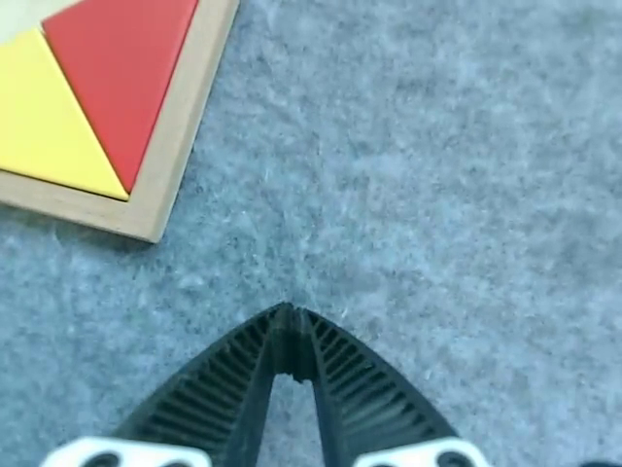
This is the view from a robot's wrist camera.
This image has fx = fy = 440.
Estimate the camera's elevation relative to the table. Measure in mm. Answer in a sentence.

It's 137 millimetres up.

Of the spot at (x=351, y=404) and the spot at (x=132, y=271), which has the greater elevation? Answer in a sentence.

It's the spot at (x=351, y=404).

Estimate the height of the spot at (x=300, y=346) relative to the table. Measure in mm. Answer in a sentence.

Its height is 20 millimetres.

